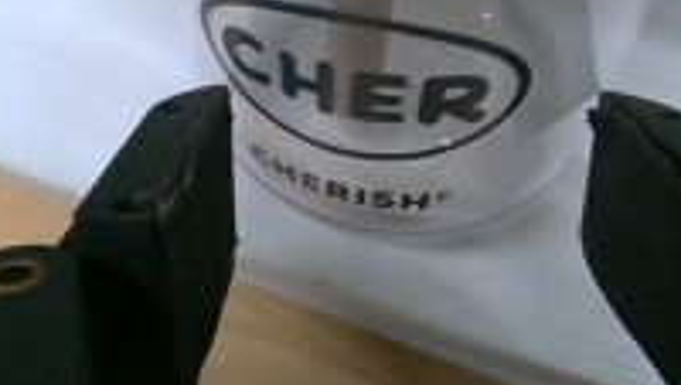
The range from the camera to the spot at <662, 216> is 83 millimetres.
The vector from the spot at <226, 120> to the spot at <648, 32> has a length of 104 millimetres.
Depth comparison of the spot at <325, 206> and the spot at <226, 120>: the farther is the spot at <325, 206>.
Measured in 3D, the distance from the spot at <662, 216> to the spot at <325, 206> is 62 millimetres.
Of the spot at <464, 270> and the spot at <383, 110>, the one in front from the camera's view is the spot at <383, 110>.
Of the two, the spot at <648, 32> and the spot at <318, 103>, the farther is the spot at <648, 32>.
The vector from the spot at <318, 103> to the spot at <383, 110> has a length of 8 millimetres.
